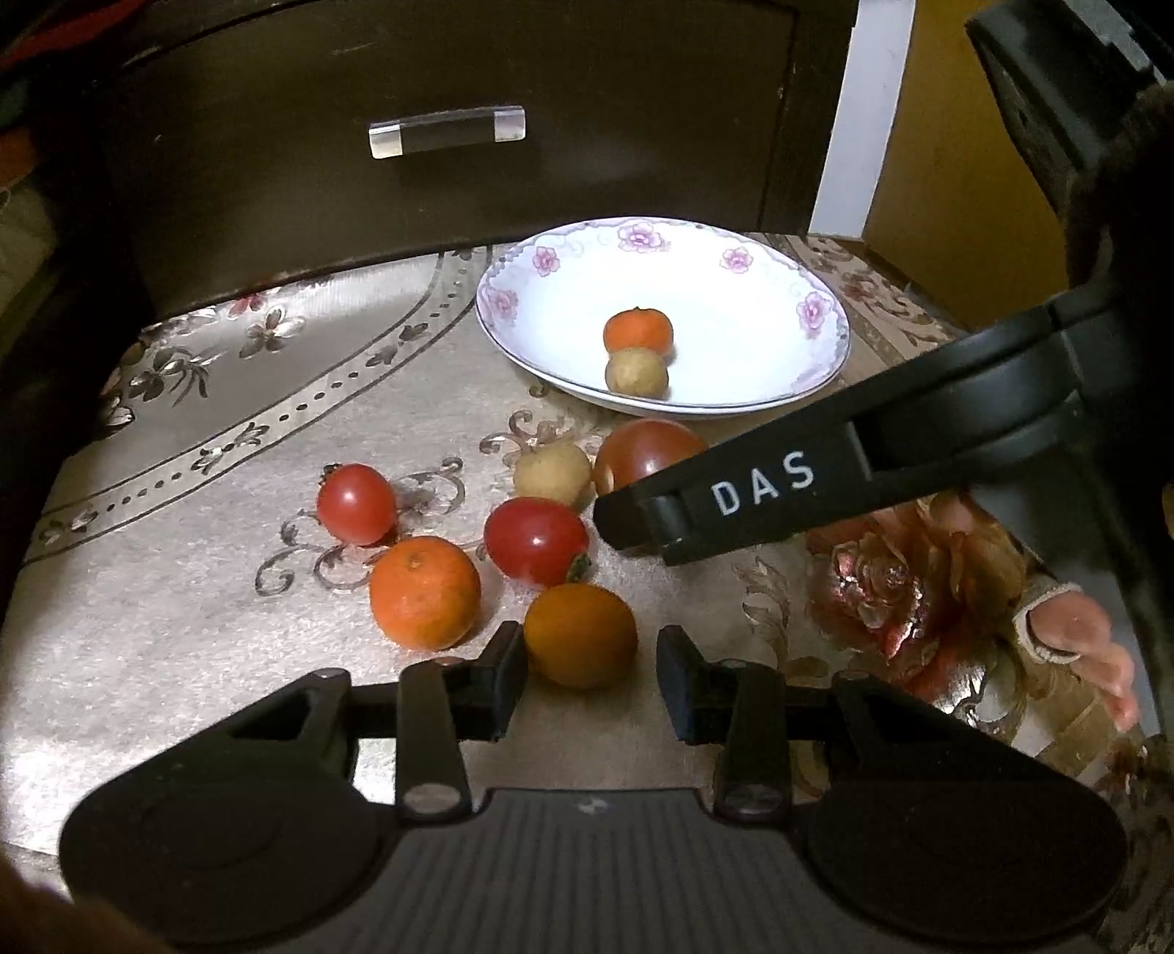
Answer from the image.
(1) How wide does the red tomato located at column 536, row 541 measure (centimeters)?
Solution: Maybe 3.2 centimeters.
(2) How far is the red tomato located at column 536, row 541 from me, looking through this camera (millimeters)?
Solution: I'd estimate 166 millimeters.
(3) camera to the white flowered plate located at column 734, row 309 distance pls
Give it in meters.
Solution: The depth is 0.280 meters.
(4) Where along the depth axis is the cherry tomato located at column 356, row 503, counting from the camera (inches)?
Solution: Looks like 6.8 inches.
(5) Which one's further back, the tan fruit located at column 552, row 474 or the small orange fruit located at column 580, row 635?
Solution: the tan fruit
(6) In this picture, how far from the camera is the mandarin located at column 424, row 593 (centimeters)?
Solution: About 14.8 centimeters from the camera.
